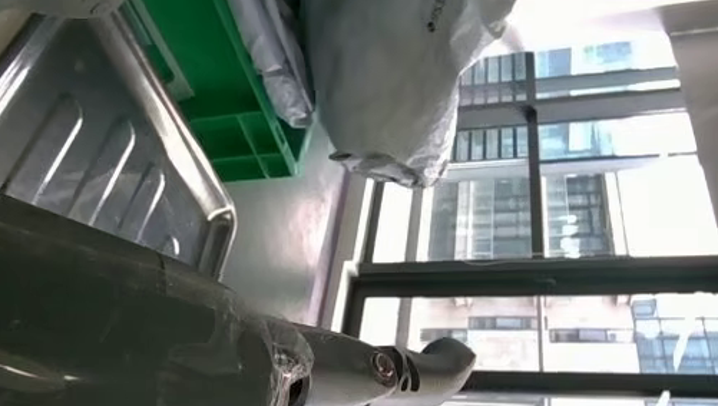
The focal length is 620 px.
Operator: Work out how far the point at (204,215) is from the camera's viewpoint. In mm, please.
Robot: 479 mm
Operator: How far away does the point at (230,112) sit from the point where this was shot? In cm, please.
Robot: 50.3 cm
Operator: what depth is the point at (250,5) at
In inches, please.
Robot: 17.6 in
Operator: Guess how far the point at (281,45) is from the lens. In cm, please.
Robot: 47.8 cm
